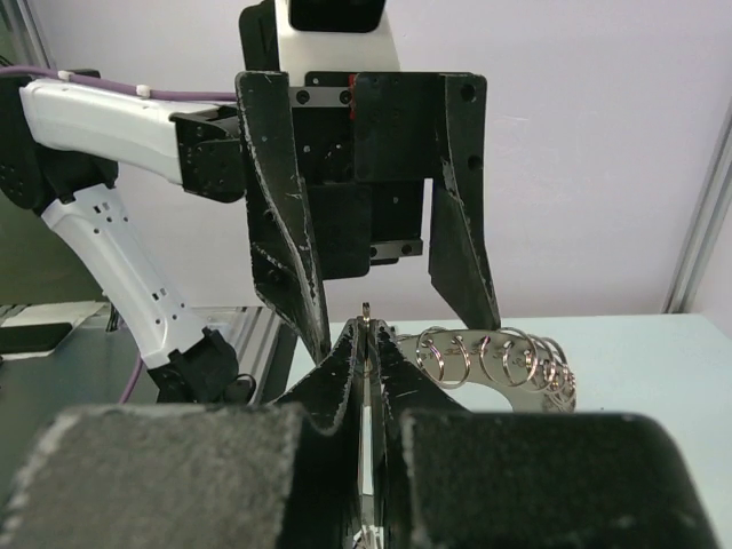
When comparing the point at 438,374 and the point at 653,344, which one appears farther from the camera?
the point at 653,344

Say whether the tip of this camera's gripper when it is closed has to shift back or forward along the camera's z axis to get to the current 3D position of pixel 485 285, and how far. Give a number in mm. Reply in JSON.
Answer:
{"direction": "forward", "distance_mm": 32}

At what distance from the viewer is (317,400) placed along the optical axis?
81 millimetres

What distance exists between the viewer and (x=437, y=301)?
0.831m

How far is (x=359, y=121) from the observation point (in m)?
0.208

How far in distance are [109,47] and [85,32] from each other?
3.5cm

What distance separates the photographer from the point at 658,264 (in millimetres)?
792

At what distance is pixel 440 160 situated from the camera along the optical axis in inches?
8.24

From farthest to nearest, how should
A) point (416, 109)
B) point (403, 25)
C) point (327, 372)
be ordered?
point (403, 25)
point (416, 109)
point (327, 372)

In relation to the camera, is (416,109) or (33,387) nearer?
(416,109)

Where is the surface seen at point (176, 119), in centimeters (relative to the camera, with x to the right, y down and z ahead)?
(-13.9, -11.3, 31.6)

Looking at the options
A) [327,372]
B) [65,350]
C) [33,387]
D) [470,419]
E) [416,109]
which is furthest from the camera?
[65,350]

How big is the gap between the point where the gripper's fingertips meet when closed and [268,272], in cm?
7.8

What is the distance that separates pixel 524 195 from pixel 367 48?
58.1cm

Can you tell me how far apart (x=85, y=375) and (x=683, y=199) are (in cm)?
100.9

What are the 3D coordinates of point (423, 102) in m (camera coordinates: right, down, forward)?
(0.025, -0.083, 0.212)

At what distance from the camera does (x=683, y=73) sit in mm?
646

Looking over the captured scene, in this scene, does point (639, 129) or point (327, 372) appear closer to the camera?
point (327, 372)

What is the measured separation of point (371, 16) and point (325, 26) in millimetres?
22

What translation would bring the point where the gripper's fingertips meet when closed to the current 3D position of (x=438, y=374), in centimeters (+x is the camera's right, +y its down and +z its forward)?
(2.5, 1.7, 0.8)

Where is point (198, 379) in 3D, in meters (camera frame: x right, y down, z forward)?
(-0.189, 0.111, 0.488)

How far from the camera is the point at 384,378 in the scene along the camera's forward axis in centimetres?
9.4

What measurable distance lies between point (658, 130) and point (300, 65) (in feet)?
2.250

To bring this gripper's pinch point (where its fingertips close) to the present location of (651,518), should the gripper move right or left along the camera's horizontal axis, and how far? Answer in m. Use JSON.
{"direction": "right", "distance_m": 0.020}

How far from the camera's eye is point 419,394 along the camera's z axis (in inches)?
3.32

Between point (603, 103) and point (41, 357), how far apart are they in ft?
3.242

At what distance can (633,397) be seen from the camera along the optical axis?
60.8 centimetres
